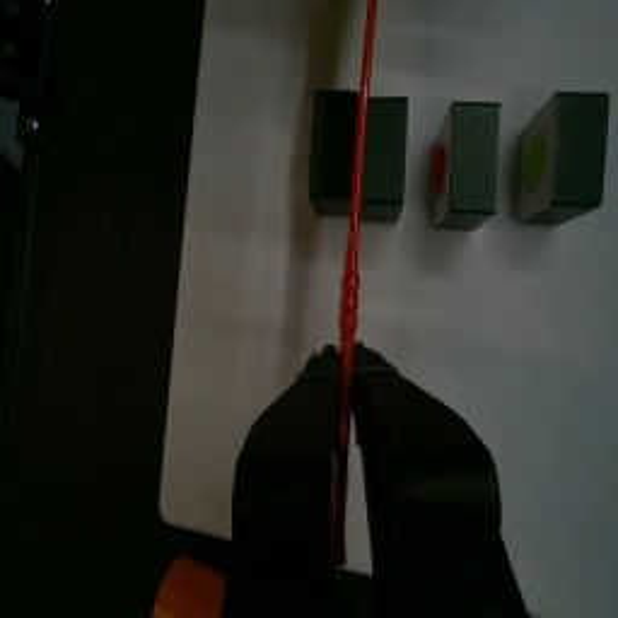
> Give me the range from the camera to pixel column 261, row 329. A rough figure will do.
about 9 in
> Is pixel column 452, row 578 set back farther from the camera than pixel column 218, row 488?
no
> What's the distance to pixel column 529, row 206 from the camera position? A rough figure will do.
about 7 in
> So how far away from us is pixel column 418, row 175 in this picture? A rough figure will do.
about 8 in
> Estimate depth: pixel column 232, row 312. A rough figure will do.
about 9 in
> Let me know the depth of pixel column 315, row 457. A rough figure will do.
about 3 in
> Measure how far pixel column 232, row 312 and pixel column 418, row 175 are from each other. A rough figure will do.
about 5 in
